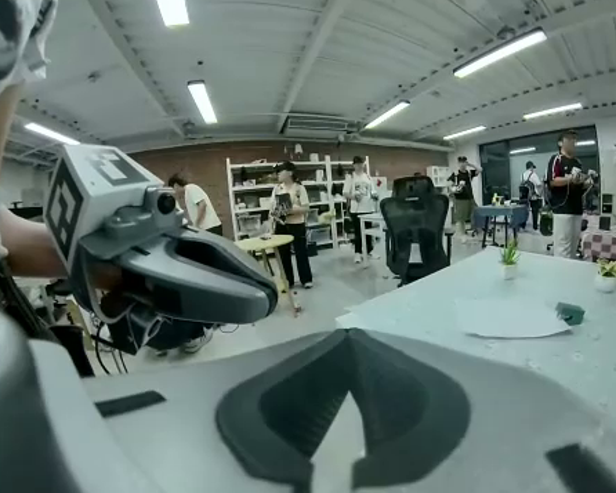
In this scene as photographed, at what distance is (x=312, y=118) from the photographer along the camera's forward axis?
156.01 inches

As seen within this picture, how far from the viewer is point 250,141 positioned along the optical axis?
4474 mm

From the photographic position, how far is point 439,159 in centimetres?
519.6

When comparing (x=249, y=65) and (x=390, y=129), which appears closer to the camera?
(x=249, y=65)

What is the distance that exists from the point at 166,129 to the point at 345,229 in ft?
15.055

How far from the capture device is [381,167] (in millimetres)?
4980

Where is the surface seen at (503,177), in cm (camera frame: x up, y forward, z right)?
(178.8, 384.3, 514.1)

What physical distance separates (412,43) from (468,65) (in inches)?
30.59

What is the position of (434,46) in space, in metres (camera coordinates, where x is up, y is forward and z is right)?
(2.584, 1.638, 1.513)

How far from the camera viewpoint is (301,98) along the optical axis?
332.7cm

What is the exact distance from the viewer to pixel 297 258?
8.567 feet

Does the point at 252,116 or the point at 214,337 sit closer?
the point at 214,337

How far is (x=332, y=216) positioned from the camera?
14.401 feet

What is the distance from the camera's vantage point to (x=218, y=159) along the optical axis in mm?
4370

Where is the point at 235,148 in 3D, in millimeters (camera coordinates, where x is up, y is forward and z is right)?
(2188, 4422, -1713)

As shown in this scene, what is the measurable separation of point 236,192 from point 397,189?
3645mm

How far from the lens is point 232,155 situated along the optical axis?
4424mm

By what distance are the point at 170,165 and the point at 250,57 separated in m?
3.136

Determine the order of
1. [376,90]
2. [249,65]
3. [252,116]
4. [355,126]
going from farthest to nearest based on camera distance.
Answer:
[355,126]
[252,116]
[376,90]
[249,65]

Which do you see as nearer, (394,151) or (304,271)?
(304,271)

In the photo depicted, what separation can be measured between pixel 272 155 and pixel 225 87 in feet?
6.505

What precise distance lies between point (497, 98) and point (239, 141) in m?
5.778

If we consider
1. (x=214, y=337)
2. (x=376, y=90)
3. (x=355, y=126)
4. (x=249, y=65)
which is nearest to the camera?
(x=214, y=337)
